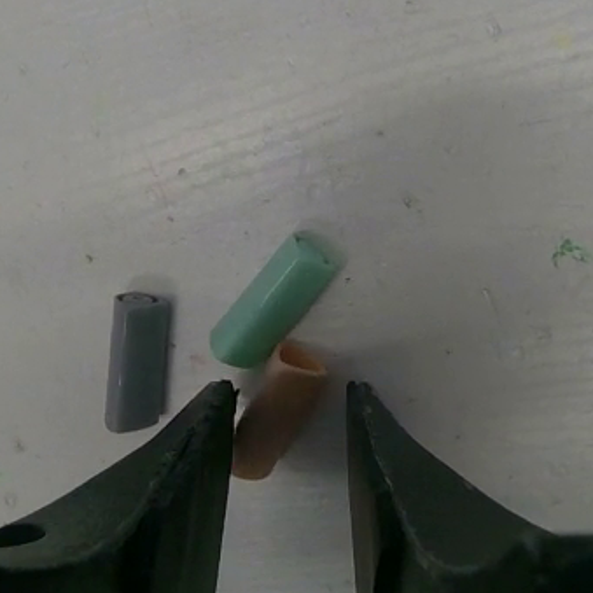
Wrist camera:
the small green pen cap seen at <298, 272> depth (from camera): 6 inches
